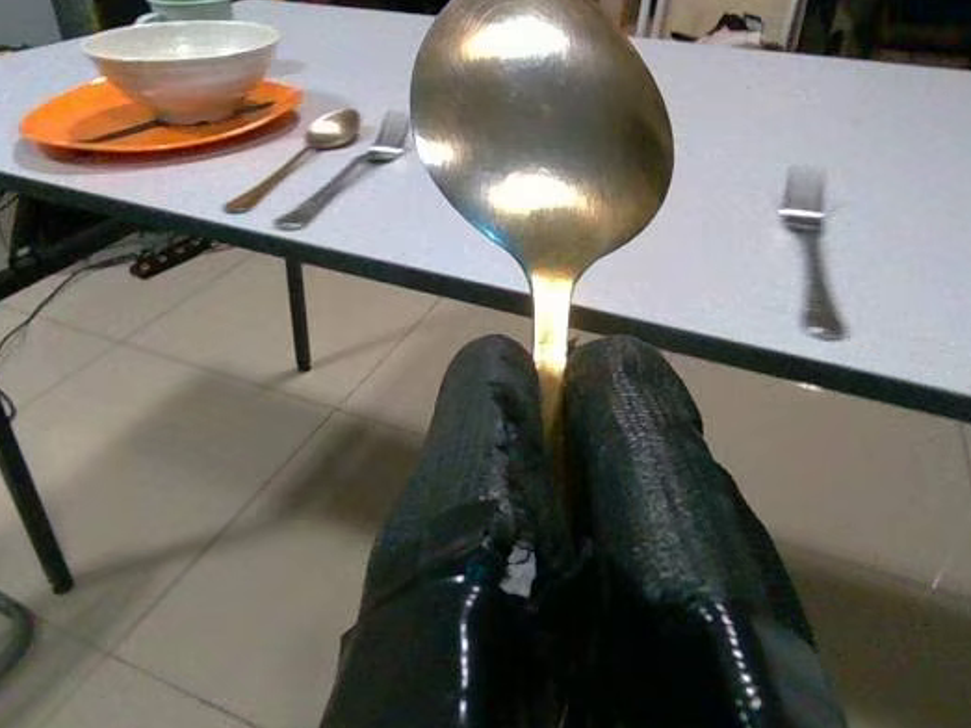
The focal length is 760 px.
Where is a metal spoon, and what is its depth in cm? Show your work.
Location: (541, 143)
Endpoints: (491, 239), (673, 158)
Size in pixels = sqrt((673 - 491)^2 + (239 - 158)^2) = 199 px
Physical size: about 3.3 cm
Depth = focal length * physical size / size in pixels = 760 * 3.3 / 199 = 12.6 cm
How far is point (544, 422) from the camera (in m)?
0.102
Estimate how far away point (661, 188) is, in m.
0.124
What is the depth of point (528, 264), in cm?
12.0
